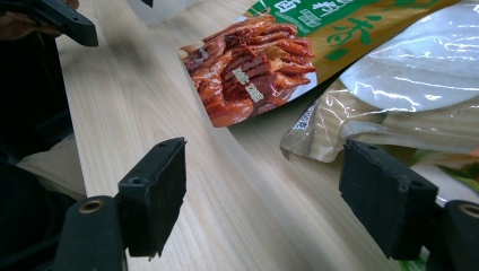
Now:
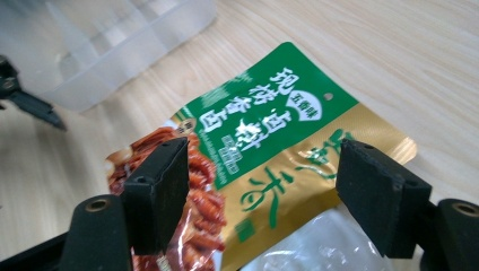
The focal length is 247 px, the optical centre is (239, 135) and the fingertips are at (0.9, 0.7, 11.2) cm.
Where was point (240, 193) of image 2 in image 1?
[325, 36]
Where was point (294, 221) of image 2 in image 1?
[389, 35]
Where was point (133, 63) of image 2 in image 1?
out of view
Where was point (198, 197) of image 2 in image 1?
[282, 42]
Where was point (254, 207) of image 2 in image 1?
[342, 42]
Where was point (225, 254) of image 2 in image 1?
[319, 71]
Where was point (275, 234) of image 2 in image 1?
[371, 45]
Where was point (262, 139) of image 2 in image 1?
[340, 7]
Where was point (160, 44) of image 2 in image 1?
out of view
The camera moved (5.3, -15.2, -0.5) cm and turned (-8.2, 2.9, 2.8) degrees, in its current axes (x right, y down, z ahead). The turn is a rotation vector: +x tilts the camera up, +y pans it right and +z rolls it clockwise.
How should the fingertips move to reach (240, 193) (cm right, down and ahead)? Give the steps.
In image 1: (325, 36)
Lens distortion: small
With the camera's turn undone = (325, 36) rotated by (8.2, -2.9, -2.8) degrees = (311, -10)
Disparity in y = -10 - 193 = -203 px
Pixels from centre = -10 - 135 = -145 px
Depth = (focal length * move down - pixels from centre * move ahead) / disparity = (247 * (-15.2) - (-145) * (-0.5)) / (-203) = (-3754.4 - 72.5) / (-203) = -3826.9 / (-203) = 18.9 cm
Right of the camera = (x - centre x) * depth / focal length = (240 - 239) * 18.9 / 247 = 0.1 cm
Down from the camera = (y - centre y) * depth / focal length = (193 - 135) * 18.9 / 247 = 4.4 cm
Offset = (right, down, depth) - fingertips = (0.1, 4.4, 18.9) - (0.9, 0.7, 11.2) = (-0.8, 3.7, 7.7) cm
Would closing now pinch that exact spot? no
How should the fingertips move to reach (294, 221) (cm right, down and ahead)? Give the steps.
In image 1: (389, 35)
Lens distortion: small
With the camera's turn undone = (389, 35) rotated by (8.2, -2.9, -2.8) degrees = (376, -13)
Disparity in y = -13 - 221 = -234 px
Pixels from centre = -13 - 135 = -148 px
Depth = (focal length * move down - pixels from centre * move ahead) / disparity = (247 * (-15.2) - (-148) * (-0.5)) / (-234) = (-3754.4 - 74) / (-234) = -3828.4 / (-234) = 16.4 cm
Right of the camera = (x - centre x) * depth / focal length = (294 - 239) * 16.4 / 247 = 3.7 cm
Down from the camera = (y - centre y) * depth / focal length = (221 - 135) * 16.4 / 247 = 5.7 cm
Offset = (right, down, depth) - fingertips = (3.7, 5.7, 16.4) - (0.9, 0.7, 11.2) = (2.8, 5.0, 5.2) cm
Would closing now pinch that exact spot? no
